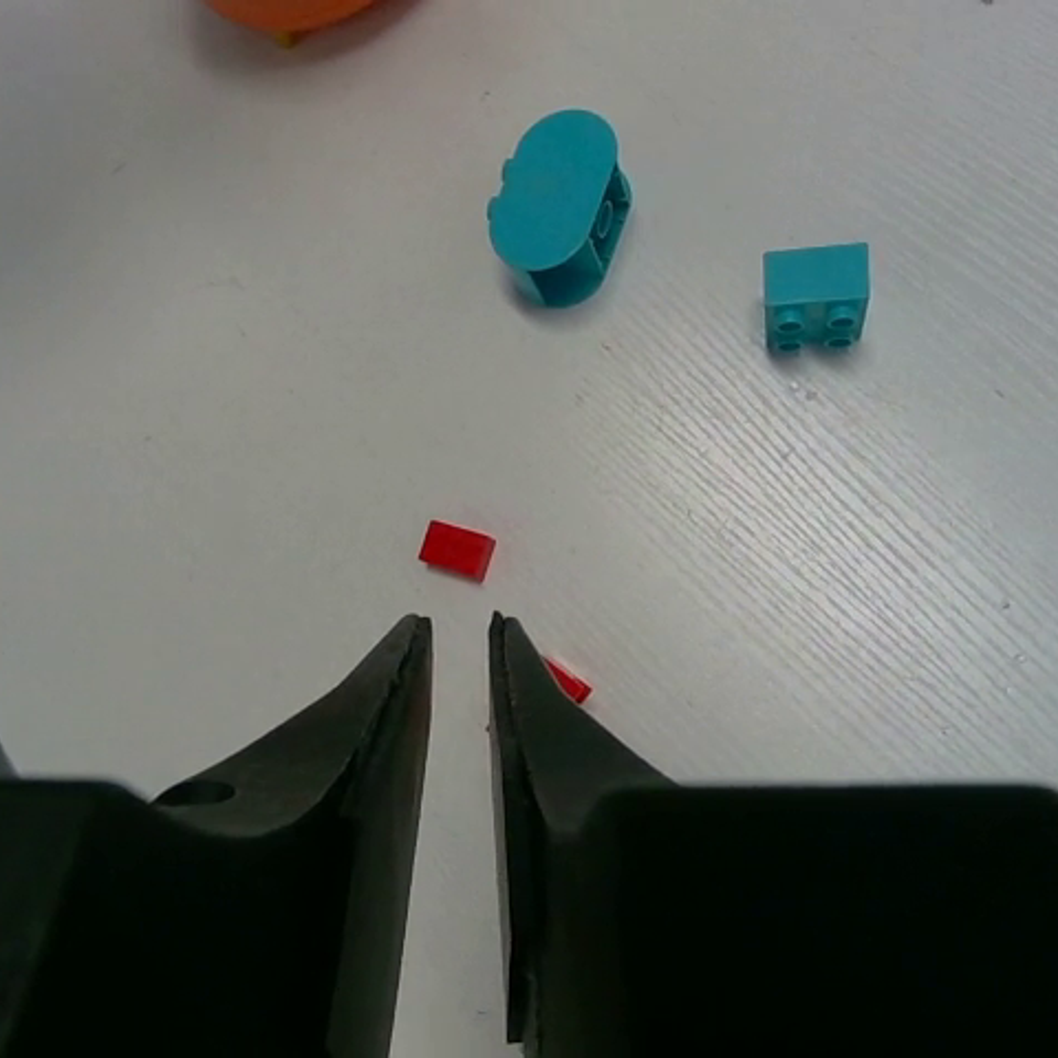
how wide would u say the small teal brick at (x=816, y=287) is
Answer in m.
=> ~0.03 meters
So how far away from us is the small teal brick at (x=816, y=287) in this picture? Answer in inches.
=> ~11 inches
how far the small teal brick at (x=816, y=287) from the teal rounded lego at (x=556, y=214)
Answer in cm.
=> ~9 centimeters
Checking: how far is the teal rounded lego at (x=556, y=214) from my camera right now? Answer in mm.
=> ~303 millimeters
